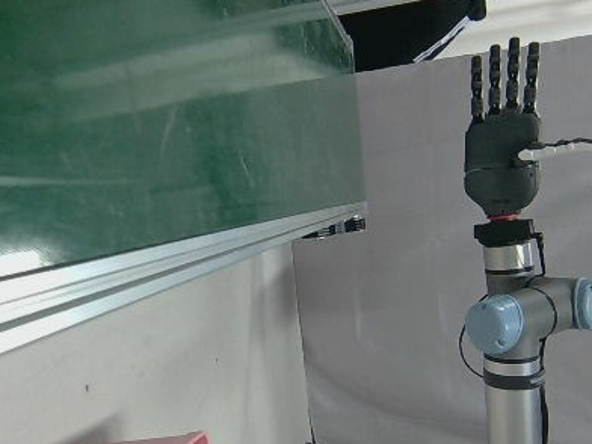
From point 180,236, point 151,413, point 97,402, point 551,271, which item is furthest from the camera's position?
point 551,271

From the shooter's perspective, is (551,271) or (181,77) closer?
(181,77)

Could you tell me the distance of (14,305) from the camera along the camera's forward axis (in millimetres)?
172

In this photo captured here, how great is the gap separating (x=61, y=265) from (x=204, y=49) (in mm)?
192

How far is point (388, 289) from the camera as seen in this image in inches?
59.32

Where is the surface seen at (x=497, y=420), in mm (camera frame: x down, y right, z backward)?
(286, 288, -1017)

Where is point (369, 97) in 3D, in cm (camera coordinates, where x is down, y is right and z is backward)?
(-26.2, 15.2, -150.5)

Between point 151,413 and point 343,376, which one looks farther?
point 343,376

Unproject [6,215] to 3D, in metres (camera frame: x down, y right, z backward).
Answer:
(-0.002, -0.073, -0.171)

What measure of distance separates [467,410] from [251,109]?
120.1 cm

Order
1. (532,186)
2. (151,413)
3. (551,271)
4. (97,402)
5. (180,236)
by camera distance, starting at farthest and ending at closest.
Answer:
(551,271), (532,186), (151,413), (97,402), (180,236)

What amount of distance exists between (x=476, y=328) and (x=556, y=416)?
0.601 meters

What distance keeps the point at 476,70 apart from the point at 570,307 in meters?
0.400

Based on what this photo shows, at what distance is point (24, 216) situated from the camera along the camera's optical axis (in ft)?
0.589

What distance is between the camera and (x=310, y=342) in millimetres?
1556

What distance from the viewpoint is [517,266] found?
3.639ft

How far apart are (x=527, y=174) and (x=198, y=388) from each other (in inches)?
23.84

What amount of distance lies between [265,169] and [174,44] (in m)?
0.176

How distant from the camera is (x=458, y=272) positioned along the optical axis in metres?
1.476

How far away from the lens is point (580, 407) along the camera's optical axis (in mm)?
1452

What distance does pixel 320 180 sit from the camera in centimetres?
74.9

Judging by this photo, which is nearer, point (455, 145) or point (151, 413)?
point (151, 413)

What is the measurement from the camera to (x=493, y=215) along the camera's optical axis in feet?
3.734
